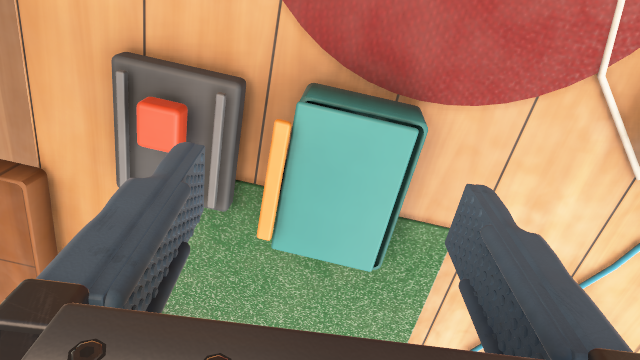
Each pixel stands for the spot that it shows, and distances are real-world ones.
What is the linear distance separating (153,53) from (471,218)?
1.130 ft

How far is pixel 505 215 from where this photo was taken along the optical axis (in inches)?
5.16

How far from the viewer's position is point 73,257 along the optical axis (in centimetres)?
8.5

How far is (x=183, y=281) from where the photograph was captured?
502 mm

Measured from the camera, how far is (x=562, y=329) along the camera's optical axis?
3.52 inches

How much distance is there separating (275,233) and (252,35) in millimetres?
183

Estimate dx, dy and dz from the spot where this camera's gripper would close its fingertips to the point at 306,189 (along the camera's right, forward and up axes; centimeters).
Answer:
(-1.7, 21.1, -0.2)

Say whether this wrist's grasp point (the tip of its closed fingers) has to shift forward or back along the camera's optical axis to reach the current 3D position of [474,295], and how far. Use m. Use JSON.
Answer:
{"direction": "back", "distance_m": 0.024}

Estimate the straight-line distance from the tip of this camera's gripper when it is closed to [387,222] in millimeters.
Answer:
227

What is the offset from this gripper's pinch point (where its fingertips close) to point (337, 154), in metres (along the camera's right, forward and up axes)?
(0.010, 0.192, 0.028)

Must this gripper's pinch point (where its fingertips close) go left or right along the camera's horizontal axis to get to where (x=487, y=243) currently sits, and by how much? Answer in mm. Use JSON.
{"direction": "right", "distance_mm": 45}

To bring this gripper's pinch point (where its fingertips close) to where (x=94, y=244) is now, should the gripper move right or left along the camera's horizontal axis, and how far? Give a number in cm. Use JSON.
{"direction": "left", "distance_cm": 5.4}

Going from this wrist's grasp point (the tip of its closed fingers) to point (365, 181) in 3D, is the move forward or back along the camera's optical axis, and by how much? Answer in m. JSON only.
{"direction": "forward", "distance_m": 0.200}

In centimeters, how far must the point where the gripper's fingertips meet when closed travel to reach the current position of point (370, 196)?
21.1

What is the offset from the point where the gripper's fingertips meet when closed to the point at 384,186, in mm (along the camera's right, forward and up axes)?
(51, 200, 1)

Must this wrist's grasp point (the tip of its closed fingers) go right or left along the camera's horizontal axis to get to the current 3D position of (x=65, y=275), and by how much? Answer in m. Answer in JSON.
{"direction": "left", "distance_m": 0.055}

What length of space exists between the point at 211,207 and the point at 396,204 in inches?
7.21

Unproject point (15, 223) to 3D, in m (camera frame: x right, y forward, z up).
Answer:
(-0.364, 0.488, -0.052)

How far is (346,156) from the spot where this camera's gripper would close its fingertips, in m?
0.195

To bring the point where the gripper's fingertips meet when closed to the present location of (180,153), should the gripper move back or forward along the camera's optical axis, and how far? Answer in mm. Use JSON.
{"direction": "back", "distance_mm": 20}
